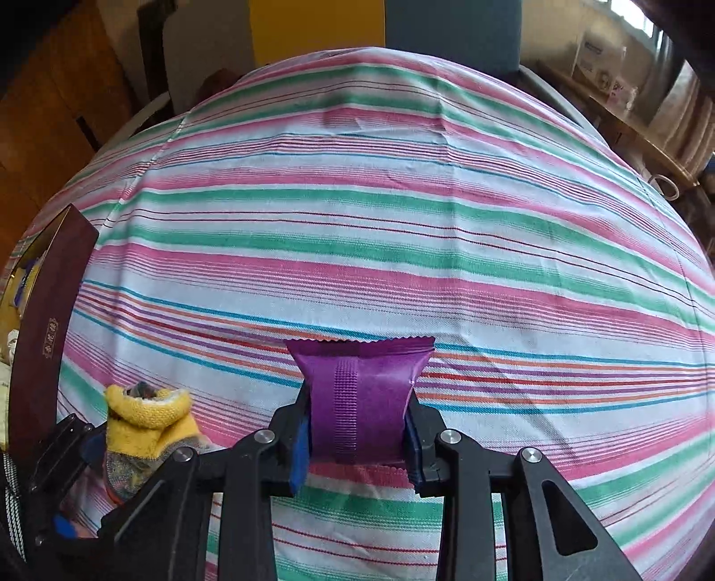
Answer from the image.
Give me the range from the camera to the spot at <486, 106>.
21.1 centimeters
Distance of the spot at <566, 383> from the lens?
11.6 centimeters
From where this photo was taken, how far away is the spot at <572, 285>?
14.0 centimeters
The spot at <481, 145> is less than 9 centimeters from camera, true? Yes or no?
No
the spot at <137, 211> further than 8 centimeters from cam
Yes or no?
Yes
